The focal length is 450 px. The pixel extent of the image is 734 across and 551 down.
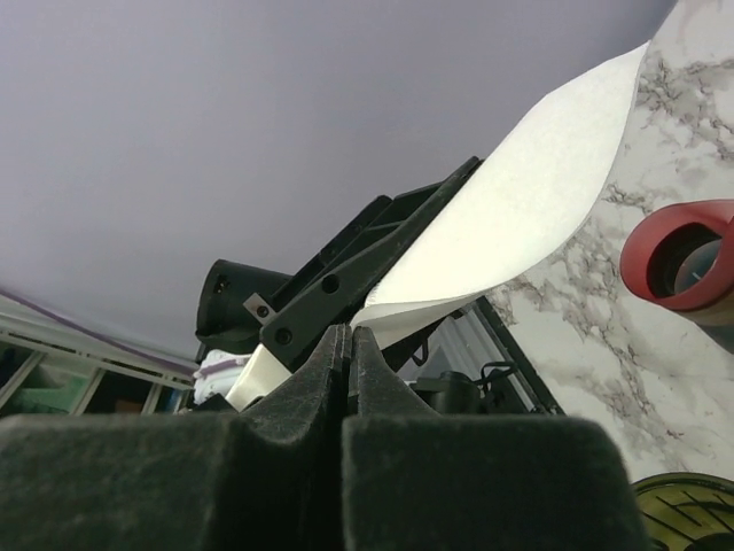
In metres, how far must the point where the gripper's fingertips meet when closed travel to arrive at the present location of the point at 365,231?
0.10

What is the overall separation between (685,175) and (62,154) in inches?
29.28

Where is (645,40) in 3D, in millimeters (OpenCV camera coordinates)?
(385, -333, 622)

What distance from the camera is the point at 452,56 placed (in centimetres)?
60.2

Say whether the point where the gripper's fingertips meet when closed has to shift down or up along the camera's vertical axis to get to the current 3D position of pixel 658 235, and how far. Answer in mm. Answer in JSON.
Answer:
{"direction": "up", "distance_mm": 52}

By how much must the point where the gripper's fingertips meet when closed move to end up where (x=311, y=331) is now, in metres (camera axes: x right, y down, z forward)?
(-0.021, 0.004, 0.053)

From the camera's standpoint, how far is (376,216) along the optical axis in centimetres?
24.4

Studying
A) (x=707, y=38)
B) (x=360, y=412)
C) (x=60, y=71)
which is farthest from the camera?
(x=60, y=71)

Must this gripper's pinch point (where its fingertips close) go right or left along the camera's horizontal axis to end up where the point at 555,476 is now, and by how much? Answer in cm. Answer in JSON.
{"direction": "right", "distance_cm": 1.8}

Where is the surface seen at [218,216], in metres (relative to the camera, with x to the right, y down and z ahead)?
(-0.221, -0.091, 0.653)

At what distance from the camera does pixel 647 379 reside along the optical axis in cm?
42.6

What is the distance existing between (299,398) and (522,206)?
0.11 metres

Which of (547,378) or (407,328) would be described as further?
(547,378)

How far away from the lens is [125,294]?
68.6 centimetres

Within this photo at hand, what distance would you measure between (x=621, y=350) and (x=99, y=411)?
2.64 m

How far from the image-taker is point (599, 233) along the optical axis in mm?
545

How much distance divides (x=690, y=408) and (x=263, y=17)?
61.6cm

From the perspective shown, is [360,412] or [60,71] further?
[60,71]

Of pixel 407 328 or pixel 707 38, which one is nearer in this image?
pixel 407 328

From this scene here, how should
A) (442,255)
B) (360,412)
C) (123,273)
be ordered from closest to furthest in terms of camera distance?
(360,412) → (442,255) → (123,273)

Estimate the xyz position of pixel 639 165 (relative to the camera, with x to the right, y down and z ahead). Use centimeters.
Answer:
(31.7, -13.3, 52.4)

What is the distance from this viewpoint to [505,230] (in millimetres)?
158

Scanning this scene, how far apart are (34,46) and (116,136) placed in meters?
0.12

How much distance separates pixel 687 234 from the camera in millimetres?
329

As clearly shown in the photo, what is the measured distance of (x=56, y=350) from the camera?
96.66 inches

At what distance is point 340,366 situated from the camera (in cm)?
10.5

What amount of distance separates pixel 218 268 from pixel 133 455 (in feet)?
0.93
